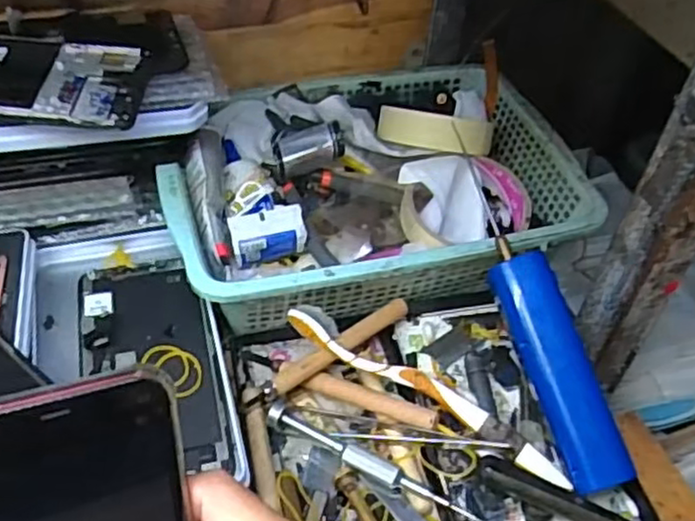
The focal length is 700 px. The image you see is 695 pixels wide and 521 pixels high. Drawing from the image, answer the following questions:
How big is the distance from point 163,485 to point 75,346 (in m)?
0.186

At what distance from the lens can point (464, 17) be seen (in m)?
0.519

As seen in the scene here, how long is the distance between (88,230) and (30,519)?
0.268 m

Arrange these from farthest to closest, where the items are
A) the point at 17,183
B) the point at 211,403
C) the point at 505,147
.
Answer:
the point at 505,147, the point at 17,183, the point at 211,403

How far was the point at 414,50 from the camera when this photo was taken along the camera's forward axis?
0.527m

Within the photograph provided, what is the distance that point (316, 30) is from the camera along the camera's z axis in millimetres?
486

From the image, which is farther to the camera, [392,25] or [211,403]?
[392,25]

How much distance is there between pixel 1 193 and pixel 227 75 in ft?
0.564

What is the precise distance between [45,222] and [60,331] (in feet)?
0.235

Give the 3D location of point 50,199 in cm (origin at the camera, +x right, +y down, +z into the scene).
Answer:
(-18.6, -3.8, 43.6)

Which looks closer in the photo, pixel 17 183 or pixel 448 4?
pixel 17 183

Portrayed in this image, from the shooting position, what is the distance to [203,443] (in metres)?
0.363

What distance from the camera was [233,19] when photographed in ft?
1.530

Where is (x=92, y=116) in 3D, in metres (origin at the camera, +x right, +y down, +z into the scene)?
(-0.131, -0.074, 0.358)

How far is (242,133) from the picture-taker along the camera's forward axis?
1.629 feet

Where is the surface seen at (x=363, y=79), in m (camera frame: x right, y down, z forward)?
(0.012, -0.136, 0.525)

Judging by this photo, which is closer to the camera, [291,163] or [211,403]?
[211,403]

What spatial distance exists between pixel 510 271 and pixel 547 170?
0.412ft

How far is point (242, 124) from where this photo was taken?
499mm

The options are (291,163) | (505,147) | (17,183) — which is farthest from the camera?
(505,147)

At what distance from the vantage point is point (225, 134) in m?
0.495

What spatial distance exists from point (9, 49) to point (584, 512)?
39.2 centimetres

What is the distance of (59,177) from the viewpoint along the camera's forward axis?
427mm
